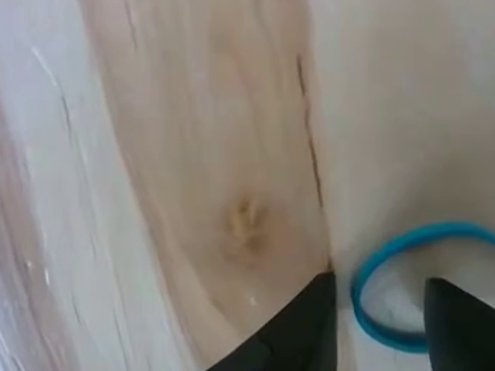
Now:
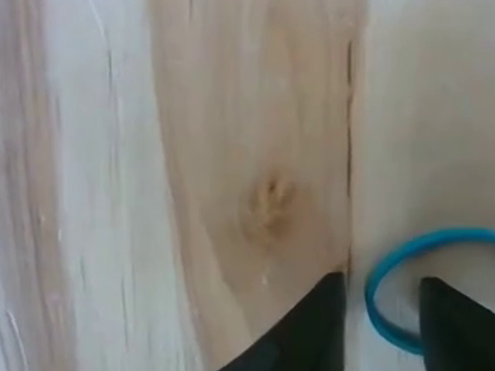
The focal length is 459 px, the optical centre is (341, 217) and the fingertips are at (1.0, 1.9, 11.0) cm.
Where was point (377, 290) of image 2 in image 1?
[362, 293]
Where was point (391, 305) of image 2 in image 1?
[379, 305]
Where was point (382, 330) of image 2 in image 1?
[371, 331]
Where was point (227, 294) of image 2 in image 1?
[218, 316]
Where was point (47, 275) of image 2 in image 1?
[42, 318]
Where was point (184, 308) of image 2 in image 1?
[177, 335]
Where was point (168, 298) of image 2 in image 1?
[161, 326]
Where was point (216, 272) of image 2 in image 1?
[203, 297]
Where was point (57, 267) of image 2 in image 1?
[50, 309]
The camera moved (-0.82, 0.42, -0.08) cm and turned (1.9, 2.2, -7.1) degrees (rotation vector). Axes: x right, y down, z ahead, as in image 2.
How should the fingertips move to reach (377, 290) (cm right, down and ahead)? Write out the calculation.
In image 1: (362, 293)
Lens distortion: small
With the camera's turn undone = (362, 293) rotated by (-1.9, -2.2, 7.1) degrees = (334, 310)
Disparity in x = 334 - 377 = -43 px
Pixels from centre = 334 - 341 = -7 px
Depth = (focal length * move right - pixels from centre * move ahead) / disparity = (459 * (-0.82) - (-7) * (-0.08)) / (-43) = (-376.38 - 0.56) / (-43) = -376.94 / (-43) = 8.8 cm
Right of the camera = (x - centre x) * depth / focal length = (377 - 341) * 8.8 / 459 = 0.7 cm
Down from the camera = (y - centre y) * depth / focal length = (290 - 217) * 8.8 / 459 = 1.4 cm
Offset = (right, down, depth) - fingertips = (0.7, 1.4, 8.8) - (1.0, 1.9, 11.0) = (-0.3, -0.5, -2.2) cm
Would closing now pinch that exact spot? maybe
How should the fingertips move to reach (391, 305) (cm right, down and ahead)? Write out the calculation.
In image 1: (379, 305)
Lens distortion: small
With the camera's turn undone = (379, 305) rotated by (-1.9, -2.2, 7.1) degrees = (349, 324)
Disparity in x = 349 - 391 = -42 px
Pixels from centre = 349 - 341 = 8 px
Depth = (focal length * move right - pixels from centre * move ahead) / disparity = (459 * (-0.82) - 8 * (-0.08)) / (-42) = (-376.38 - (-0.64)) / (-42) = -375.74 / (-42) = 8.9 cm
Right of the camera = (x - centre x) * depth / focal length = (391 - 341) * 8.9 / 459 = 1.0 cm
Down from the camera = (y - centre y) * depth / focal length = (305 - 217) * 8.9 / 459 = 1.7 cm
Offset = (right, down, depth) - fingertips = (1.0, 1.7, 8.9) - (1.0, 1.9, 11.0) = (0.0, -0.2, -2.1) cm
Would closing now pinch that exact spot? yes
